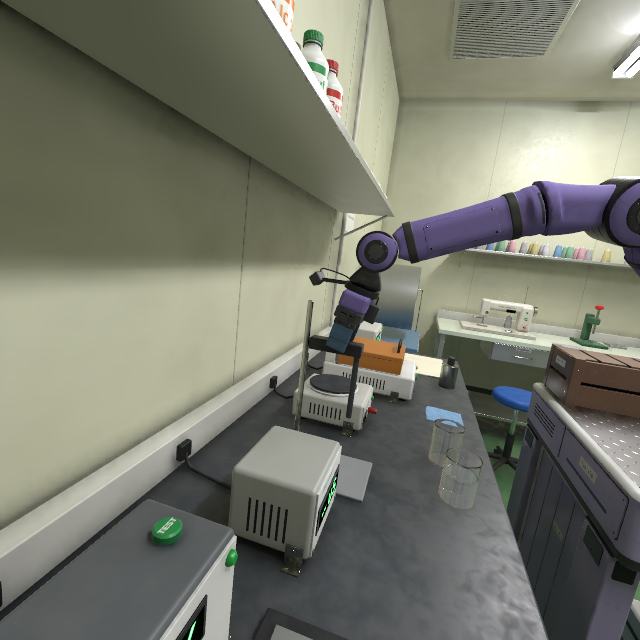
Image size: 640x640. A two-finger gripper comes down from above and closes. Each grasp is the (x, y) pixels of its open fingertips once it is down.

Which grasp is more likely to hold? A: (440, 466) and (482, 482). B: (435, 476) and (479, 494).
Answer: A

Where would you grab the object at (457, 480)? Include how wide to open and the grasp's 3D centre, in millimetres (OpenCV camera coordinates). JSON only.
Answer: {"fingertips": [[439, 467], [482, 482]], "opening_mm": 82, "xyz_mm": [282, 310, 712]}

